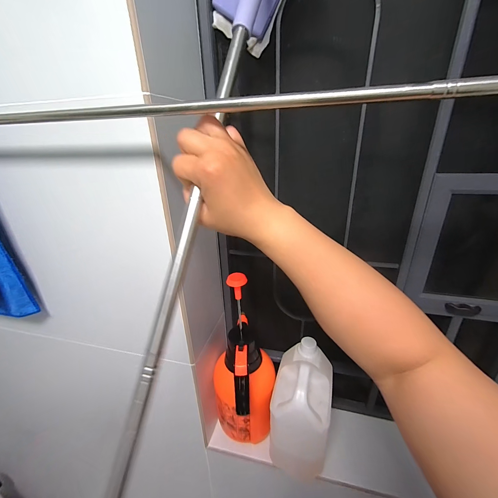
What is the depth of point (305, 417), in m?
0.42
